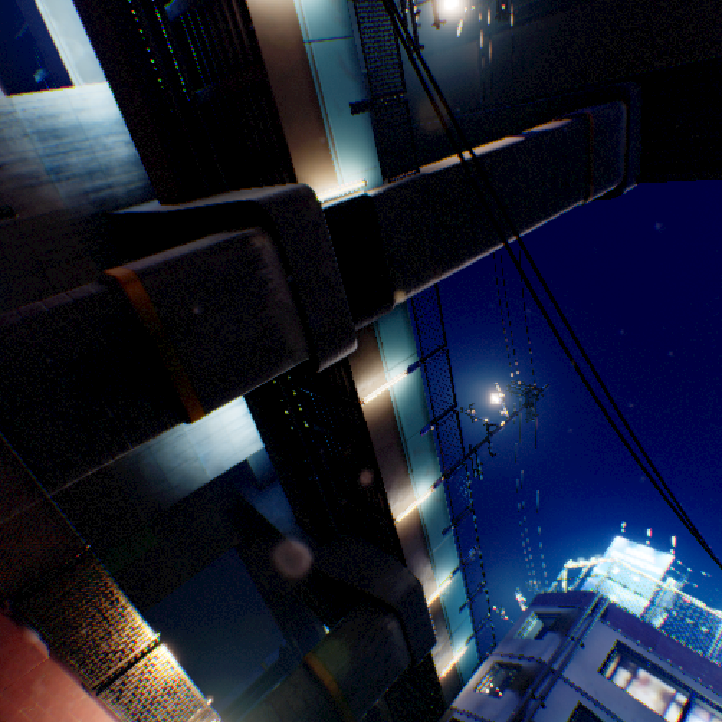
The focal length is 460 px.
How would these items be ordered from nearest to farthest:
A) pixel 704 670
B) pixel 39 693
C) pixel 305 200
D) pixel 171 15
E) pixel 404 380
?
pixel 39 693 → pixel 305 200 → pixel 171 15 → pixel 404 380 → pixel 704 670

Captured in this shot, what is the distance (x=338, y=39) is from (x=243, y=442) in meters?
16.4

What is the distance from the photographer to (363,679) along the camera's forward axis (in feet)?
51.3

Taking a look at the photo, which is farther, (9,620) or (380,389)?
(380,389)

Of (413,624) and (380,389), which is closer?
(380,389)

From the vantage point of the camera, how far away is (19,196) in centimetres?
1497

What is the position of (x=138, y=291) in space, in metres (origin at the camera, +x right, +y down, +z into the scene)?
(-4.02, -1.25, 8.69)

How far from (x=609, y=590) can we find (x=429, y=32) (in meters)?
29.6

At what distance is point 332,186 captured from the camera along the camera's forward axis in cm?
1156

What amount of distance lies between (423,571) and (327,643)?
4453mm

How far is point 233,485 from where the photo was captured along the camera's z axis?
78.4 feet

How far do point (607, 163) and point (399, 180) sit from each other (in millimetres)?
11026

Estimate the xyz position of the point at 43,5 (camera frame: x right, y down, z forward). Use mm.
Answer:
(-9282, -10457, 14437)

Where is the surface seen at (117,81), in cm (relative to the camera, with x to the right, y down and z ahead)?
(-623, -718, 1246)

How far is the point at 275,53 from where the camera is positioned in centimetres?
1002

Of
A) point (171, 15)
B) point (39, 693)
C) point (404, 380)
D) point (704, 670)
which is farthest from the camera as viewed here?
point (704, 670)

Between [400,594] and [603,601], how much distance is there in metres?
9.27

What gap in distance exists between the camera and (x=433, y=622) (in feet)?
62.9

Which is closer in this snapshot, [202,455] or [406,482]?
[406,482]

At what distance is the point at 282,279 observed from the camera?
34.2 feet

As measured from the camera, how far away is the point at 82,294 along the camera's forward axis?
8.59 m

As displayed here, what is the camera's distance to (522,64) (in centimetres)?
2022

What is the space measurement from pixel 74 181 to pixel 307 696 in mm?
18253
